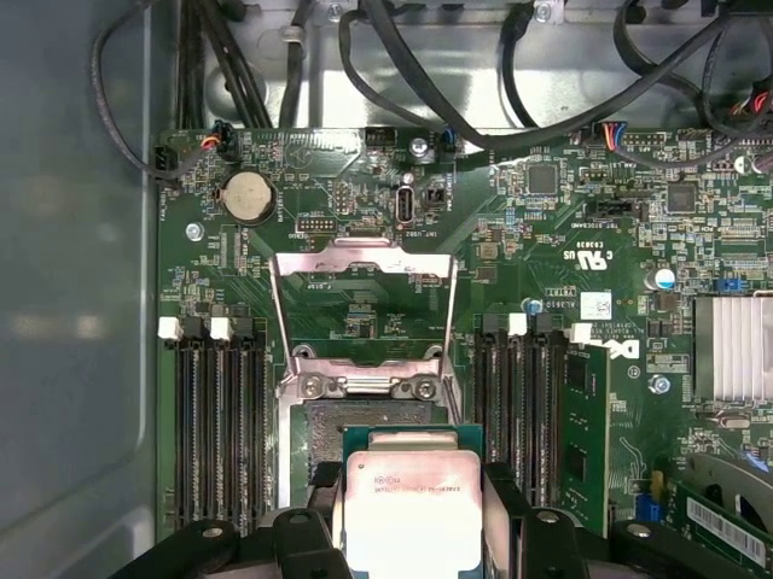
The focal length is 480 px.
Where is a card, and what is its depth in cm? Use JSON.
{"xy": [580, 423], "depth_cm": 17.9}
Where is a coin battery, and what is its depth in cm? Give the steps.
Pixel: (246, 193)
Edges: (228, 177), (268, 217)
Apparent size = √((268 − 228)² + (217 − 177)²) = 57 px
Real size ≈ 2.3 cm
Depth = focal length × real size ÷ apparent size = 480 × 2.3 ÷ 57 = 19.4 cm
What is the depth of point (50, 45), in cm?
14.1
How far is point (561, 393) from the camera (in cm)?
19.2
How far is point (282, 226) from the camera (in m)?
0.202
